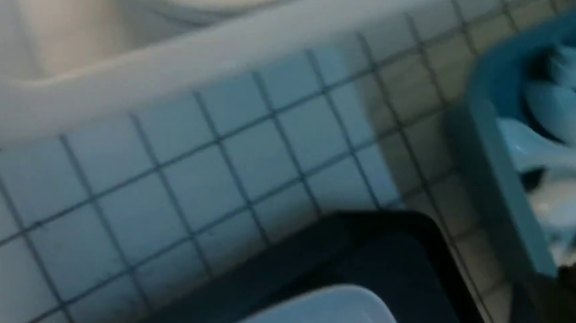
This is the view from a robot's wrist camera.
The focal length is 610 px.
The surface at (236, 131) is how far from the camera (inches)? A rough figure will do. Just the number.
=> 15
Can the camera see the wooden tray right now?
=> no
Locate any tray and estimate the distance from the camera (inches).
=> (362, 249), 15 inches
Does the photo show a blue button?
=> no
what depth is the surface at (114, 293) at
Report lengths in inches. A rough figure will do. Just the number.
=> 14
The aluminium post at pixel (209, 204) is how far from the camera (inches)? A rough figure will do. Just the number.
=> not visible
